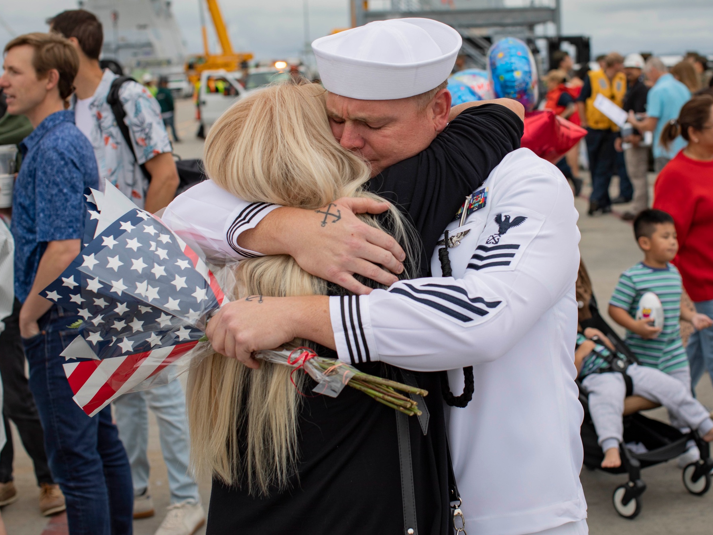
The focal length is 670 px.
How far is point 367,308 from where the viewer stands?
1.34m

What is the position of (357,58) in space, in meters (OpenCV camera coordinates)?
(0.00, -0.46, 1.50)

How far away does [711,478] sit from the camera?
3.68m

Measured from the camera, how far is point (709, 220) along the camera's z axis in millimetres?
3909

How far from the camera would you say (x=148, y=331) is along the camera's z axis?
146 cm

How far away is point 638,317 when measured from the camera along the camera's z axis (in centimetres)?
372

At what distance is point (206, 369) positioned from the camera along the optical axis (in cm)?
160

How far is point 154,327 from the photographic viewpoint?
4.78ft

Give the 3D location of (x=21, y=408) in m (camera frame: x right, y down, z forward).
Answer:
(-1.81, 0.76, 3.68)

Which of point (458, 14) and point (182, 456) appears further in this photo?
point (458, 14)

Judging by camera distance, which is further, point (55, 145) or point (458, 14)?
point (458, 14)

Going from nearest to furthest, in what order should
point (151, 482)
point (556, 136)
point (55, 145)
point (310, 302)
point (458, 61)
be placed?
point (310, 302) < point (55, 145) < point (556, 136) < point (151, 482) < point (458, 61)

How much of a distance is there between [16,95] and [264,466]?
2.22 m

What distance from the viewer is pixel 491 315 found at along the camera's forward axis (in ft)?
4.31

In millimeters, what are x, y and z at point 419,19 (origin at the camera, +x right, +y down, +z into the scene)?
(153, -598, 1629)

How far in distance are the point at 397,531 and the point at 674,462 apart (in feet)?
10.1

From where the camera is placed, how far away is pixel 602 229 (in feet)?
30.6

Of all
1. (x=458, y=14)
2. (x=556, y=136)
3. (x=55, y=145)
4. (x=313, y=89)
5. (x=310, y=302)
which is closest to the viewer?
(x=310, y=302)

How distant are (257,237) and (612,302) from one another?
287 cm

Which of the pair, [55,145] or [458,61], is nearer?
[55,145]

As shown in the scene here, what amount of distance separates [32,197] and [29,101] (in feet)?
1.59

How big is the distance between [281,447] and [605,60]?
453 inches

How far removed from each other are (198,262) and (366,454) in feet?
1.82
